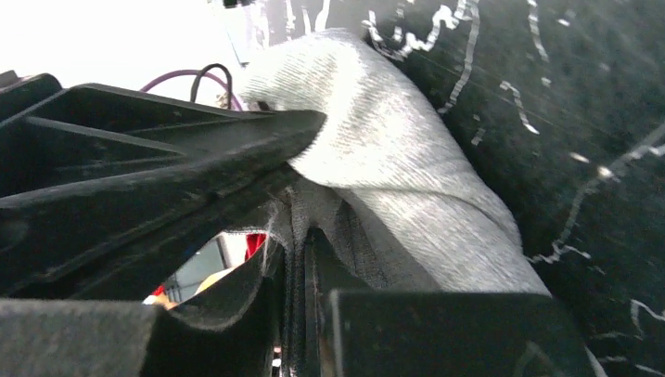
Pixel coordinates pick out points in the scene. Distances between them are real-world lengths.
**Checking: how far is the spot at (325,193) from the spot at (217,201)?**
3.8cm.

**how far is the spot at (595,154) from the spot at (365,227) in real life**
6.1cm.

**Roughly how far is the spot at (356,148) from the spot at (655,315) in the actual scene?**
6.8cm.

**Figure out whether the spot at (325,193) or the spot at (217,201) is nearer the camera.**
The spot at (217,201).

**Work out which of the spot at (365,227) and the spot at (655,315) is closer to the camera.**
The spot at (655,315).

